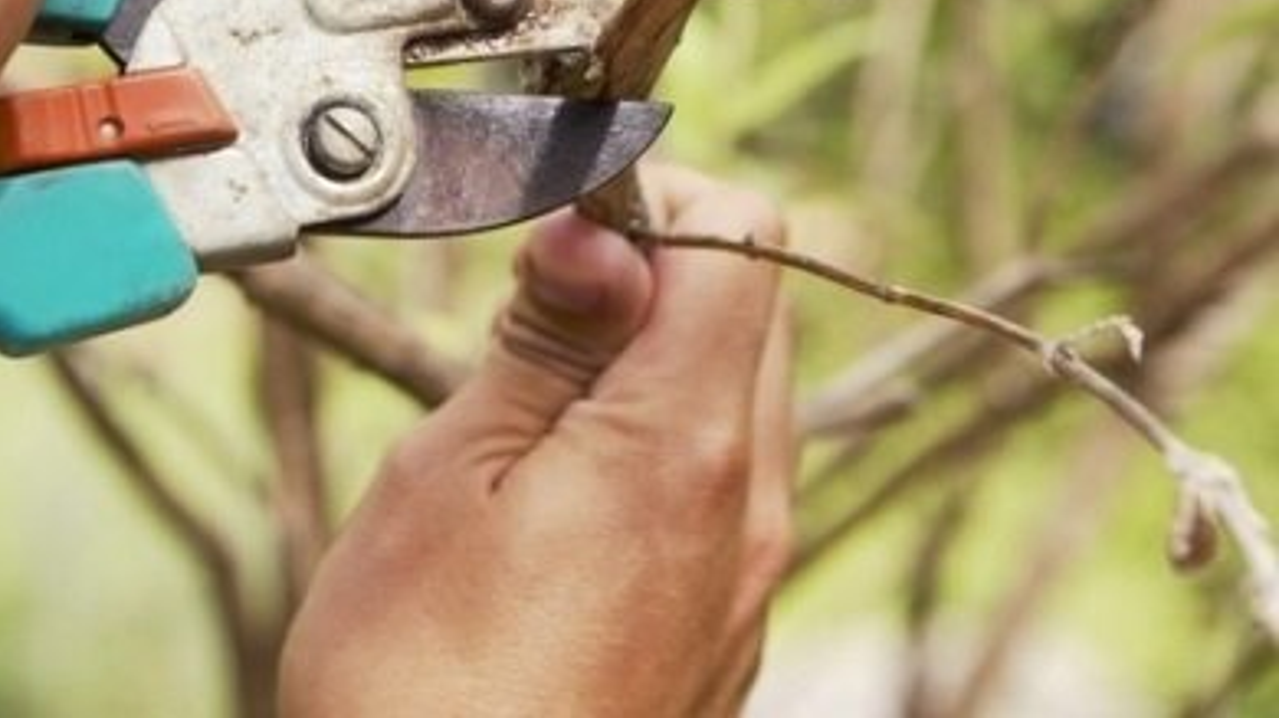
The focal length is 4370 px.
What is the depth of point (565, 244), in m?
0.68
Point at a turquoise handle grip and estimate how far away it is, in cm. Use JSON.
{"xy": [40, 257], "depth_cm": 60.9}
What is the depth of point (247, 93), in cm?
63.2
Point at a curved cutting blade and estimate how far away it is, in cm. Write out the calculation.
Position in the image: (506, 159)
Edge pixels: (316, 227), (670, 113)
Size in the image = sqrt((670 - 316)^2 + (227 - 113)^2) = 372 px
Physical size ≈ 5.4 cm
Distance from the camera = focal length * physical size / size in the image = 4370 * 5.4 / 372 = 63.4 cm
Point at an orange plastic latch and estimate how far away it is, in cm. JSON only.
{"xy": [100, 122], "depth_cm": 62.1}
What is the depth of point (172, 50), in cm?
63.1
